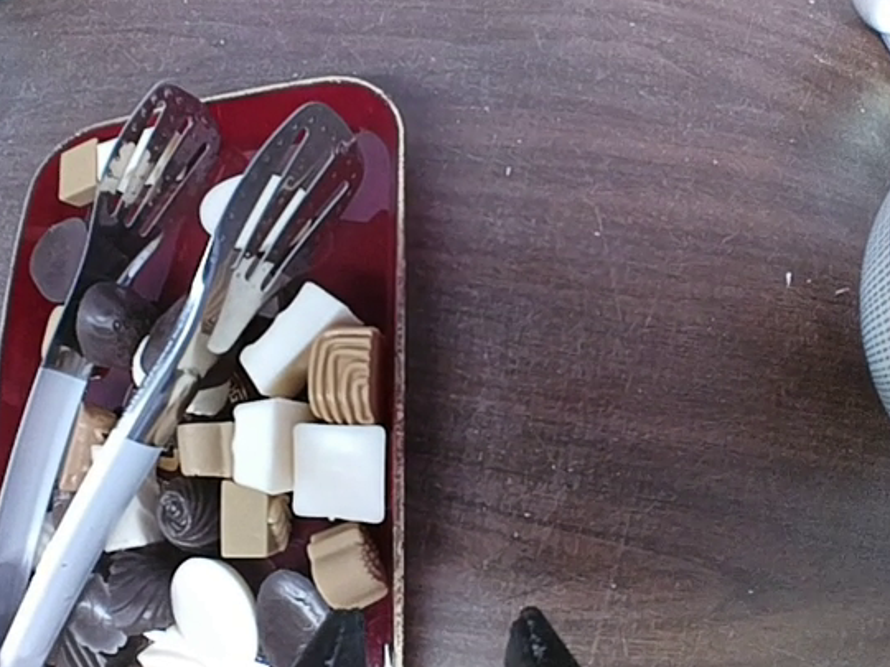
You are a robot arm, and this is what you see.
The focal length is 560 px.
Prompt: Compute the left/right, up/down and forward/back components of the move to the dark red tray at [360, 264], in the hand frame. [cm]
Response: left 2.4, then up 3.4, then forward 11.8

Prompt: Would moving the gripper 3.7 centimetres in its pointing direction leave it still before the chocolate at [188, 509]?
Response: Yep.

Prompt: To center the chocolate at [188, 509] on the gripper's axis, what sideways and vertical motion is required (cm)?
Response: left 7.5, then down 2.5

